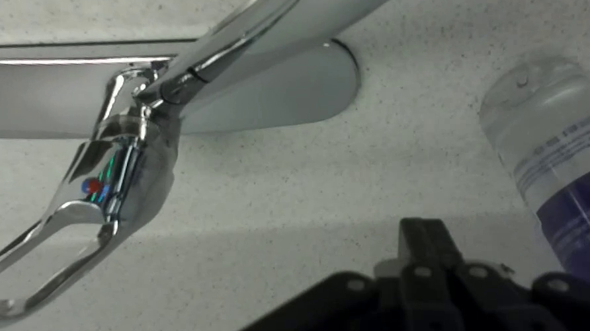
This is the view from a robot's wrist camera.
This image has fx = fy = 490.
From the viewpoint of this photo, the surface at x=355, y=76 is 305 millimeters away.
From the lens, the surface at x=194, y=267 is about 373 millimeters away.
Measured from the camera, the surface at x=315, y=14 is 149 millimeters away.
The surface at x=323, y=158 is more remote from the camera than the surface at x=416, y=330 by 265 millimeters.
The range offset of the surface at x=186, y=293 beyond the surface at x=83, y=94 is 59 millimeters.
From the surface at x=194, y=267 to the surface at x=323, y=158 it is 129 millimeters.
